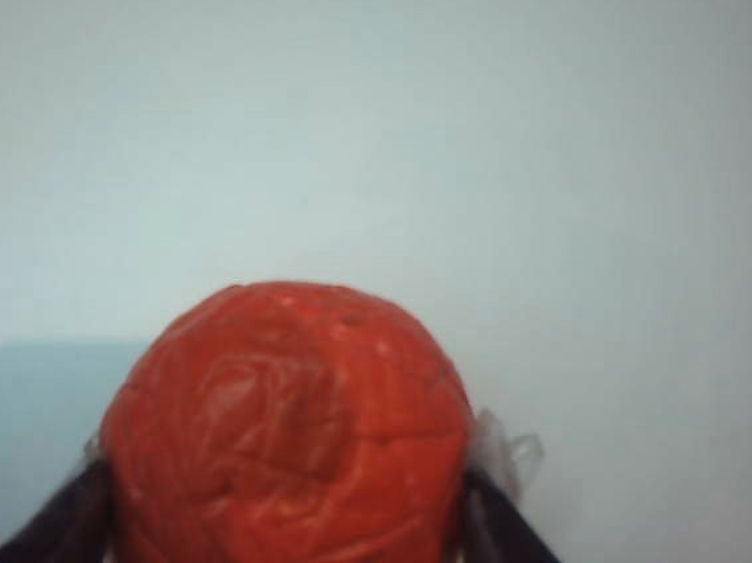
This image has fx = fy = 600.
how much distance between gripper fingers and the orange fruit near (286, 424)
2.0 cm.

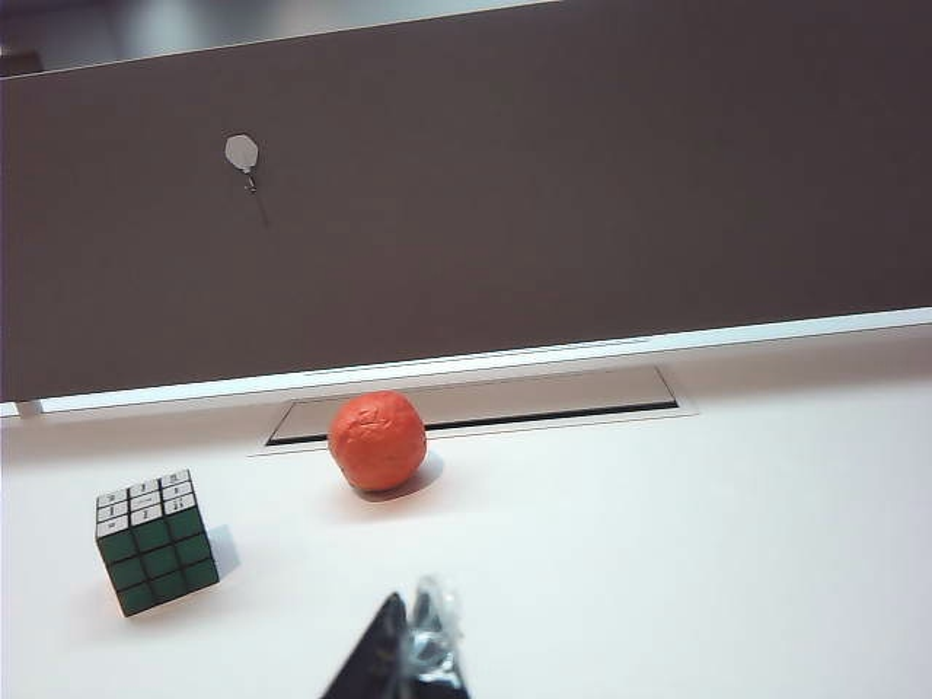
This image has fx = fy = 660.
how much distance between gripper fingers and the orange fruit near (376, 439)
37.7 cm.

